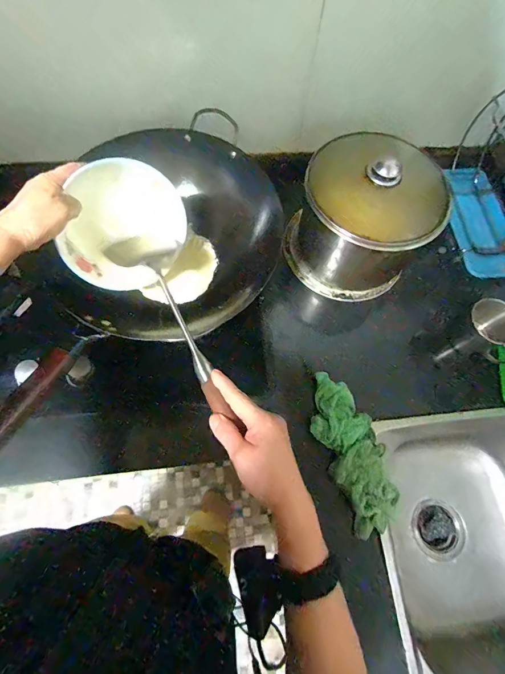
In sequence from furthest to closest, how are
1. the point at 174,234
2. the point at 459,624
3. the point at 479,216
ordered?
the point at 479,216, the point at 459,624, the point at 174,234

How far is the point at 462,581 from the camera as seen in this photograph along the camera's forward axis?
0.660 m

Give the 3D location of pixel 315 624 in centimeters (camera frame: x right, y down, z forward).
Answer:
(6.2, 28.3, 33.7)

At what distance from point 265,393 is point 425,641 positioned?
0.515 m

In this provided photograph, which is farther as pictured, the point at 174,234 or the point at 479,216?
the point at 479,216

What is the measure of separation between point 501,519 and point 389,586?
359mm

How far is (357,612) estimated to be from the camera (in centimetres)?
50.4

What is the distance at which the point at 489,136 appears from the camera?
66.9 cm

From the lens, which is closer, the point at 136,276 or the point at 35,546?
the point at 35,546

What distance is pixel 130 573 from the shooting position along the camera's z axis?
425 mm

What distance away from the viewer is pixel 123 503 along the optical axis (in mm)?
1205

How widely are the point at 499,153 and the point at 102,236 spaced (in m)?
0.744

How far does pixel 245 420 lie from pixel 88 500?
1127mm

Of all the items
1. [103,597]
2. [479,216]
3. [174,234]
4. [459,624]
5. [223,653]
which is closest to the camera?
[223,653]

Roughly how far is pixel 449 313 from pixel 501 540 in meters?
0.469

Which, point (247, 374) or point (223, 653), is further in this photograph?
point (247, 374)

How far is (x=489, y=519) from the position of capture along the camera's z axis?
0.707 m

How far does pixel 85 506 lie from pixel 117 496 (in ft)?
0.364

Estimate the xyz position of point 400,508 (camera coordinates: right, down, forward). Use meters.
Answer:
(0.317, 0.369, 0.734)

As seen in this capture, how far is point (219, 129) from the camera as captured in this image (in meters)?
0.560

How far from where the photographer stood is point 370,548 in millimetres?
519

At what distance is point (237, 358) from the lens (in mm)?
598

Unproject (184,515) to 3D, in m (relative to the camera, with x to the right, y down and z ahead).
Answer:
(-0.240, 0.628, 1.207)
